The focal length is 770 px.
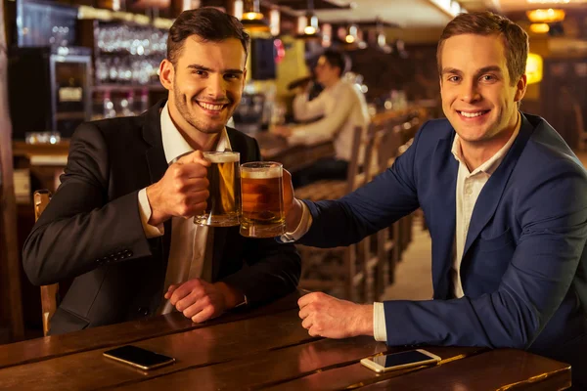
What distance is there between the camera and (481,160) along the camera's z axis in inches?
79.9

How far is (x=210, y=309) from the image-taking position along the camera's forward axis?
188 cm

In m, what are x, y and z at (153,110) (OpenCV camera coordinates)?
(-0.42, -0.25, 2.29)

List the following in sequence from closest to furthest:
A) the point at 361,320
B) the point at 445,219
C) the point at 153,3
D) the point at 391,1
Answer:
the point at 361,320 < the point at 445,219 < the point at 153,3 < the point at 391,1

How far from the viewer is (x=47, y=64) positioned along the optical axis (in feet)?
20.6

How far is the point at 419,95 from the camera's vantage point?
1983 cm

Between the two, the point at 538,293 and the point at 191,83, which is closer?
the point at 538,293

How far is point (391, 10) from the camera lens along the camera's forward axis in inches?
535

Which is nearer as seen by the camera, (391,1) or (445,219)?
(445,219)

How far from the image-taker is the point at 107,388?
143 cm

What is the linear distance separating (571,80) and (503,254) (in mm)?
19198

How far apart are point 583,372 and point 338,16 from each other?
13341 millimetres

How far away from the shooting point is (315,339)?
172cm

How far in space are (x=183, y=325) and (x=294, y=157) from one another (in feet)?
13.5

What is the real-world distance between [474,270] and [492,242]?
88 millimetres

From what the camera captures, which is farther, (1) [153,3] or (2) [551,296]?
(1) [153,3]

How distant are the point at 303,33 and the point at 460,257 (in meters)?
6.81

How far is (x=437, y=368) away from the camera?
1.55 metres

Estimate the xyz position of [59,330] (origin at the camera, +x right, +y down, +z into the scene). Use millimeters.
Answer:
(-627, 362, 2055)

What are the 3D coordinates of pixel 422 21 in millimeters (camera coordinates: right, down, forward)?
(2782, -3776, 16609)

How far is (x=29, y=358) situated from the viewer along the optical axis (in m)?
1.60

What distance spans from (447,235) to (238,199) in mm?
592

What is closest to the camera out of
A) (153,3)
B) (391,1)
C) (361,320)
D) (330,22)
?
(361,320)
